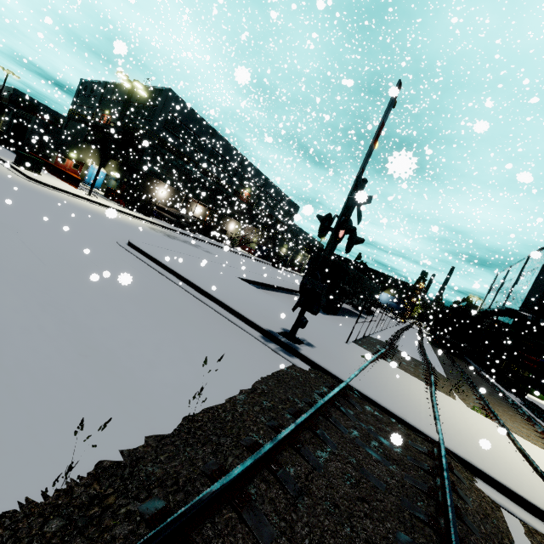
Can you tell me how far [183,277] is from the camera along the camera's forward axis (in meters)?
9.90

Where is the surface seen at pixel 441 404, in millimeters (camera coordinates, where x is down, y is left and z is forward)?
(4180, -5363, 8602)

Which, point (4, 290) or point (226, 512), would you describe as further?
point (4, 290)

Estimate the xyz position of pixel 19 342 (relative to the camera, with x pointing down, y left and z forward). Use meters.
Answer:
(0.92, 3.27, 3.52)

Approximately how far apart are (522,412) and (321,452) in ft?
49.7

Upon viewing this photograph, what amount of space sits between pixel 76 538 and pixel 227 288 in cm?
943

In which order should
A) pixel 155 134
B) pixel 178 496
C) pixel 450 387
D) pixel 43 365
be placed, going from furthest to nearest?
1. pixel 155 134
2. pixel 450 387
3. pixel 43 365
4. pixel 178 496

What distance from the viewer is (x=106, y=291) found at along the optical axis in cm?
632

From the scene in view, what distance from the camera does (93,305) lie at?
538cm

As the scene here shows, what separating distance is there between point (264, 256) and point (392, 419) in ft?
145

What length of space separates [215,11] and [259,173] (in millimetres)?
47673

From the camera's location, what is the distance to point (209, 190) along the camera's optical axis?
44.1 metres

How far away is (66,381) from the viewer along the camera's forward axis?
3.28m

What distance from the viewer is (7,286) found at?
15.3 feet

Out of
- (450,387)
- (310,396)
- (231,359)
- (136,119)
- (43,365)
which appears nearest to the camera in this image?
(43,365)

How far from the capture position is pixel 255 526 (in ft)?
8.07

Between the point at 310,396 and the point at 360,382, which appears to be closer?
the point at 310,396

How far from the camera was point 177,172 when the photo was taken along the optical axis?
34.9 metres

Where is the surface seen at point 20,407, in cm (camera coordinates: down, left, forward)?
(134, 248, 269)

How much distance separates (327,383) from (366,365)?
290 centimetres

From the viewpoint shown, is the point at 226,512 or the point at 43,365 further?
the point at 43,365

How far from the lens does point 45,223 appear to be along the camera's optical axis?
961 centimetres

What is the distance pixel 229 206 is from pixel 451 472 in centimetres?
4807
